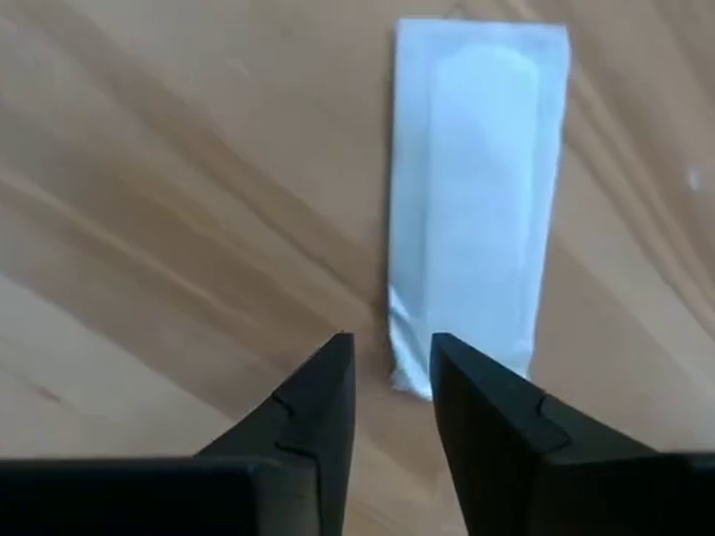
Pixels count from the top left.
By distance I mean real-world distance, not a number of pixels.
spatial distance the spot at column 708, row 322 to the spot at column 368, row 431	0.10 m
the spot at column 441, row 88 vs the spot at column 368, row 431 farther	The spot at column 368, row 431
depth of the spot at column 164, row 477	0.03 m
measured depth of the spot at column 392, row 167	0.11 m
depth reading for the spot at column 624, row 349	0.14 m
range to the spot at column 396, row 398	0.13 m
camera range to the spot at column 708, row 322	0.14 m
